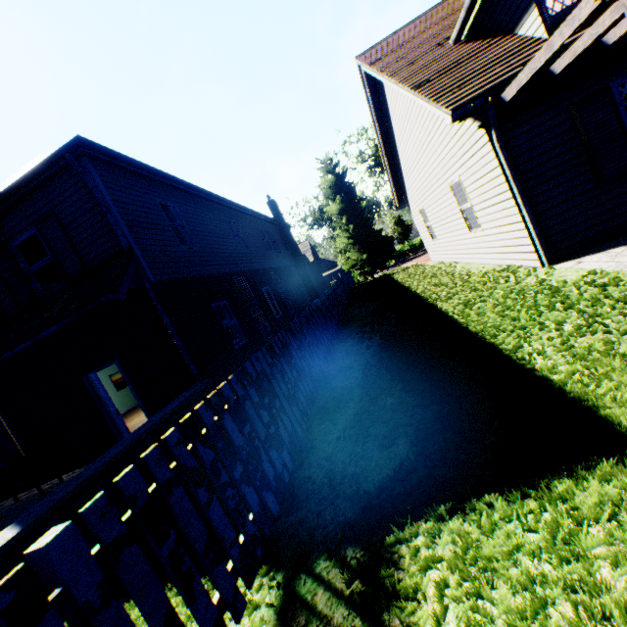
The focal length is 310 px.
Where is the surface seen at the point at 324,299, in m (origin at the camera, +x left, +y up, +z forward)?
(-0.37, 0.46, 10.25)

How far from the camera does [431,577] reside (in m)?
1.84

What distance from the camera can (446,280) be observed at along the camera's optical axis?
892 cm

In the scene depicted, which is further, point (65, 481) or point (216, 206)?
point (216, 206)

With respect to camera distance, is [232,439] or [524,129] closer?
[232,439]

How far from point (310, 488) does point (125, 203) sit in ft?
26.8

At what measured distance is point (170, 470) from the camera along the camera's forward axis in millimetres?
1979

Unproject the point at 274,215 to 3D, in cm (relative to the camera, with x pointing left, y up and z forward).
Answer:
(294, 747, 2380)

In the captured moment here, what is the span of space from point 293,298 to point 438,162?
11.6m

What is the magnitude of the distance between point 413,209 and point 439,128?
696 cm

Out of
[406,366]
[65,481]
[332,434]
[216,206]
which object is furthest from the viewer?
[216,206]

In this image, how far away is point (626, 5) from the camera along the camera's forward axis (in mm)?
2953

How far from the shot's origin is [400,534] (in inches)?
83.9

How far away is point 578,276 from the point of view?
4.96 m

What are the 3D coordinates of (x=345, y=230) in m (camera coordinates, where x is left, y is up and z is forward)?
(-3.46, 8.99, 34.06)

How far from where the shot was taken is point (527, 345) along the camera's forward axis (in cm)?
363

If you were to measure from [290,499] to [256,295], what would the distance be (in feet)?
36.2

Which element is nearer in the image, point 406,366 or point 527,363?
point 527,363

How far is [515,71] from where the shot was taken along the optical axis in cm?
559

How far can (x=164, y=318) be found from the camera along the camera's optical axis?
757 centimetres

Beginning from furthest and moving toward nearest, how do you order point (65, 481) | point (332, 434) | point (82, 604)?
1. point (65, 481)
2. point (332, 434)
3. point (82, 604)

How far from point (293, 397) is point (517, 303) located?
12.2ft

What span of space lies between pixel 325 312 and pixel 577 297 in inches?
245
